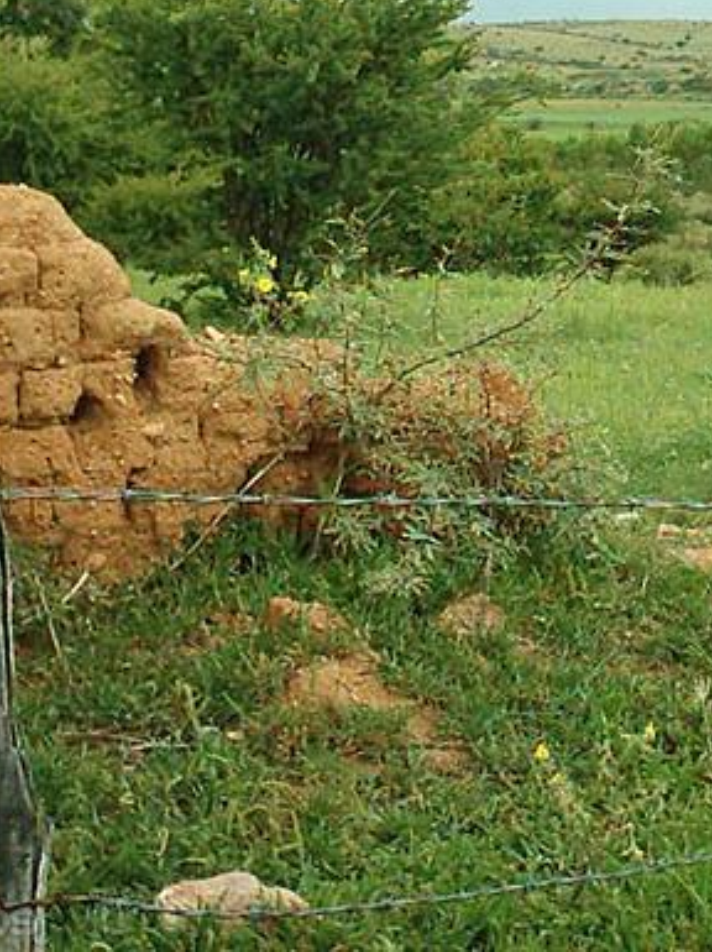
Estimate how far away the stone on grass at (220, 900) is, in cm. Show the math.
Edge pixels: (151, 908), (305, 900)
True size: about 37.3 cm
Apparent size = sqrt((305 - 151)^2 + (908 - 900)^2) = 154 px
Focal length: about 1920 px
Distance = focal length * true size / apparent size = 1920 * 37.3 / 154 = 465.0 cm
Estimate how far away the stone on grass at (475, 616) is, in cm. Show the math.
Edge pixels: (436, 620), (504, 612)
True size: about 22.9 cm
Apparent size = sqrt((504 - 436)^2 + (620 - 612)^2) = 68 px
Distance = focal length * true size / apparent size = 1920 * 22.9 / 68 = 646.6 cm
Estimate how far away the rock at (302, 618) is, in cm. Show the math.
Edge pixels: (267, 604), (348, 626)
True size: about 27.2 cm
Apparent size = sqrt((348 - 267)^2 + (626 - 604)^2) = 84 px
Distance = focal length * true size / apparent size = 1920 * 27.2 / 84 = 621.7 cm
